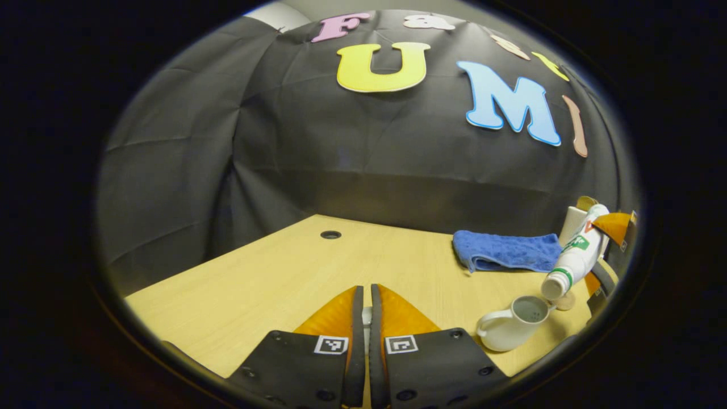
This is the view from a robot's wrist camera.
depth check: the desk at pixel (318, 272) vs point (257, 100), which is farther point (257, 100)
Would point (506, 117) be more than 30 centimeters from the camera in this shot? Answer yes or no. yes
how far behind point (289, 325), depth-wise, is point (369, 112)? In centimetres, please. 36.0 centimeters
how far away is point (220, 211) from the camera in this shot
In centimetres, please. 60.0 centimeters
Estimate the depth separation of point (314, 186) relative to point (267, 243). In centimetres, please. 24.1 centimeters
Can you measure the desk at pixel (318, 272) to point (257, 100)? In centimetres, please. 87.3 centimeters
